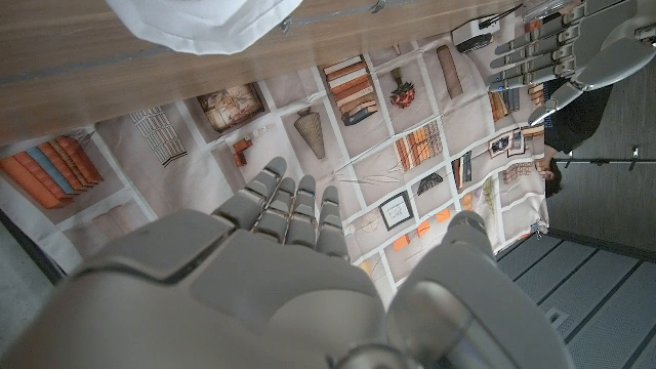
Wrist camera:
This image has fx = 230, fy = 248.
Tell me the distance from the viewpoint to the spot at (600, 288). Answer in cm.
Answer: Estimated at 150.1 cm.
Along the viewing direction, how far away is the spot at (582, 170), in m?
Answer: Approximately 1.749 m.
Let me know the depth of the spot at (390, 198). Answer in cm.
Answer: 76.3 cm from the camera.
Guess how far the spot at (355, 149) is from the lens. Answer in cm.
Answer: Depth: 69.6 cm.
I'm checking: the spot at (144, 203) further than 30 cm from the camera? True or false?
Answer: true
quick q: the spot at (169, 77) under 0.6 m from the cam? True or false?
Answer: true
